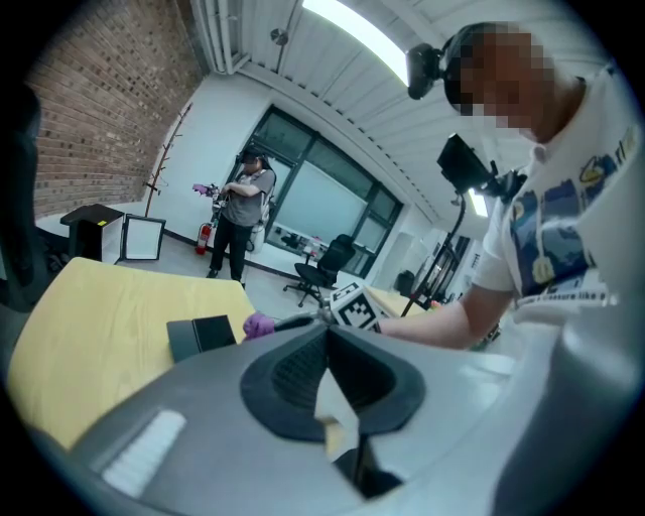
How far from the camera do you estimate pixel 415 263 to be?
3089mm

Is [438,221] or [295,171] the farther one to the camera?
[438,221]

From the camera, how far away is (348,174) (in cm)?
267.2

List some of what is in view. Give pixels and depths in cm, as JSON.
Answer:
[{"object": "phone", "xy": [200, 335], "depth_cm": 19.6}]

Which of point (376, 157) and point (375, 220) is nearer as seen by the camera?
point (376, 157)

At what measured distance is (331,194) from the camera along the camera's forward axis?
2.657 meters

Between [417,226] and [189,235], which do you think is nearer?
[189,235]

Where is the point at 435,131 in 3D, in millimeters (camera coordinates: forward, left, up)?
(1275, -1346, 1488)

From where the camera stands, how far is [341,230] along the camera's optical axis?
2.955 m

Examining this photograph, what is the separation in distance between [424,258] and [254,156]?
374.5cm

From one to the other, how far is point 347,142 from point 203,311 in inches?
108.99

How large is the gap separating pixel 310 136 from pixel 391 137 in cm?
130.7

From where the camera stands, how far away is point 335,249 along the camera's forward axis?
2226mm

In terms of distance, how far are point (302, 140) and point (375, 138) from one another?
1188 millimetres

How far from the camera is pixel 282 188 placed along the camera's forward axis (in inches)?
91.63

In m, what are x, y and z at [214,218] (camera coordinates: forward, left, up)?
(1.929, 1.606, 0.545)

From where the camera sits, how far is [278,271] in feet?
8.103

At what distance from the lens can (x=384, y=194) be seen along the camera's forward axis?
10.073ft
